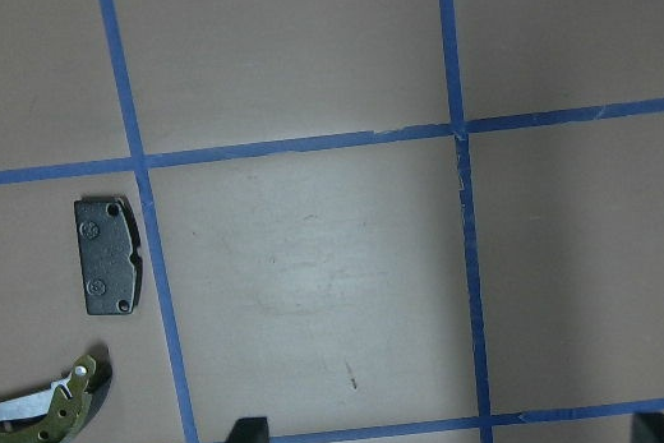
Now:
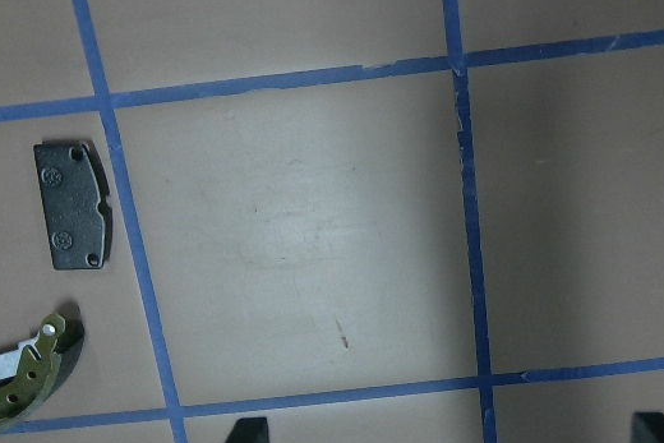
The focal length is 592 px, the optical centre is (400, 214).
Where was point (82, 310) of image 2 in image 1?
[111, 353]
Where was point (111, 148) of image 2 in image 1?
[144, 204]
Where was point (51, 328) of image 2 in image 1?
[83, 369]
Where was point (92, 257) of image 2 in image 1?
[123, 303]
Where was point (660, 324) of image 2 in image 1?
[649, 369]
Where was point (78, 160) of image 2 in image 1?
[114, 214]
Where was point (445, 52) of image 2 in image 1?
[448, 120]
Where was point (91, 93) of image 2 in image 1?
[127, 155]
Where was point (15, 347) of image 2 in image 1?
[48, 387]
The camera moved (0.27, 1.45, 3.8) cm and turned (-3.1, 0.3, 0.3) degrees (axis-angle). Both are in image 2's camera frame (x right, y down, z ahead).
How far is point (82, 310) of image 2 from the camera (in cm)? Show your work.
Match in image 1: (111, 353)
Lens distortion: small
Corrected for the turn = (111, 353) rotated by (3.1, -0.3, -0.3) degrees = (111, 321)
Shift in x = 111 - 82 = 29 px
Pixels from centre = 111 - 400 = -289 px
Depth = (focal length * move right - pixels from centre * move ahead) / shift = (592 * 0.27 - (-289) * 3.8) / 29 = (159.84 - (-1098.2)) / 29 = 1258.04 / 29 = 43.4 cm
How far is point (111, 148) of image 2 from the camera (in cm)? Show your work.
Match in image 1: (144, 204)
Lens distortion: small
Corrected for the turn = (144, 204) rotated by (3.1, -0.3, -0.3) degrees = (140, 173)
Shift in x = 140 - 111 = 29 px
Pixels from centre = 140 - 400 = -260 px
Depth = (focal length * move right - pixels from centre * move ahead) / shift = (592 * 0.27 - (-260) * 3.8) / 29 = (159.84 - (-988)) / 29 = 1147.84 / 29 = 39.6 cm
